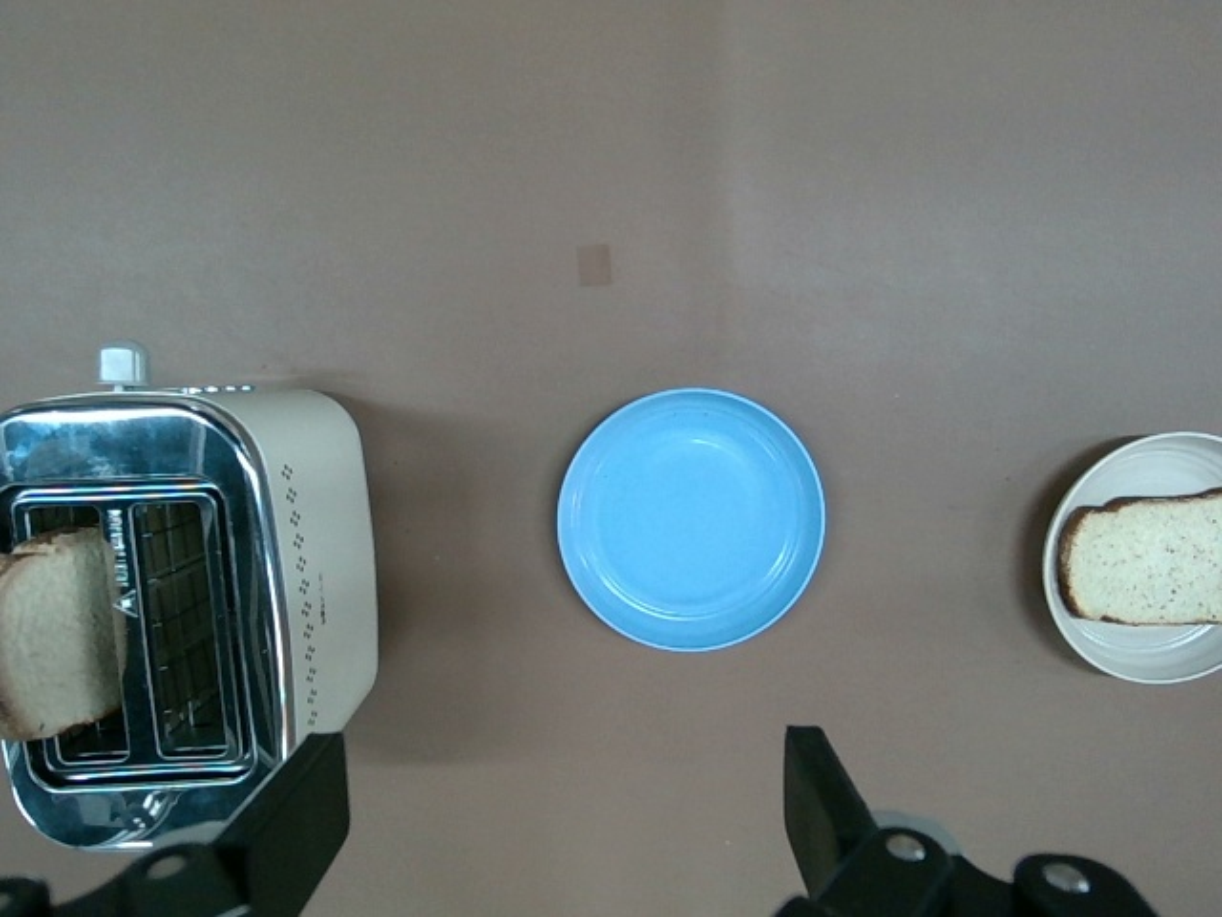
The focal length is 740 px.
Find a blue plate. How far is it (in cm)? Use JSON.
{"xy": [692, 518], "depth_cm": 56.0}
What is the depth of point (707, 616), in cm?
56.5
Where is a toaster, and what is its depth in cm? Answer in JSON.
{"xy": [296, 554], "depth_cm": 40.7}
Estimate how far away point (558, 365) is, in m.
0.55
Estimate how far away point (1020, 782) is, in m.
0.60
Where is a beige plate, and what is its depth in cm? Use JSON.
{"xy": [1131, 656], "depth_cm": 57.8}
